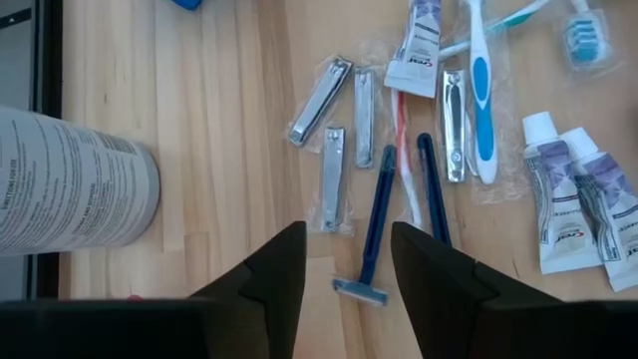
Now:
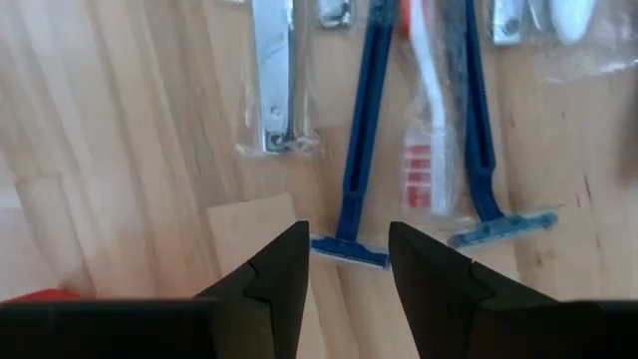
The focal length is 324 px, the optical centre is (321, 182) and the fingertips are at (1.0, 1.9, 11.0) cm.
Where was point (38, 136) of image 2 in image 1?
[202, 211]
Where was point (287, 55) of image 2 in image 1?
[339, 178]
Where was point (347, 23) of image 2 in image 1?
[370, 166]
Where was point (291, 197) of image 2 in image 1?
[334, 259]
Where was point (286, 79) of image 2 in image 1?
[337, 190]
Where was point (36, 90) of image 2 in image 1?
[207, 186]
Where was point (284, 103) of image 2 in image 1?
[335, 204]
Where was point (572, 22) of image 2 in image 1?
[486, 173]
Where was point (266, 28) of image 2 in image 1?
[329, 165]
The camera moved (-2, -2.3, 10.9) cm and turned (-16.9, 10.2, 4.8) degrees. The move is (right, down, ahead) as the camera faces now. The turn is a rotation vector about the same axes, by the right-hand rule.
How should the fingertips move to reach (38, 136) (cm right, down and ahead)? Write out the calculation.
Same point in image 1: (202, 211)
Lens distortion: small
Without the rotation = (202, 211) rotated by (16.9, -10.2, -4.8) degrees = (128, 126)
Disparity in x = 128 - 38 = 90 px
Pixels from centre = 128 - 321 = -193 px
Depth = (focal length * move right - pixels from centre * move ahead) / disparity = (324 * (-2) - (-193) * 10.9) / 90 = (-648 - (-2103.7)) / 90 = 1455.7 / 90 = 16.2 cm
Right of the camera ~ -14.4 cm
Down from the camera ~ -2.3 cm
Offset = (right, down, depth) - fingertips = (-14.4, -2.3, 16.2) - (1.0, 1.9, 11.0) = (-15.4, -4.2, 5.2) cm
Between the fingers? no
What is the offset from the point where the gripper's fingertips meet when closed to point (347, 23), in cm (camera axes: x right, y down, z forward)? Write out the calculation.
Same point in image 1: (370, 166)
Lens distortion: small
Without the rotation = (370, 166) rotated by (16.9, -10.2, -4.8) degrees = (307, 65)
Disparity in y = 65 - 23 = 42 px
Pixels from centre = 65 - 182 = -117 px
Depth = (focal length * move down - pixels from centre * move ahead) / disparity = (324 * (-2.3) - (-117) * 10.9) / 42 = (-745.2 - (-1275.3)) / 42 = 530.1 / 42 = 12.6 cm
Right of the camera = (x - centre x) * depth / focal length = (347 - 321) * 12.6 / 324 = 1.0 cm
Down from the camera = (y - centre y) * depth / focal length = (23 - 182) * 12.6 / 324 = -6.2 cm
Offset = (right, down, depth) - fingertips = (1.0, -6.2, 12.6) - (1.0, 1.9, 11.0) = (0.0, -8.1, 1.6) cm
Between the fingers? no
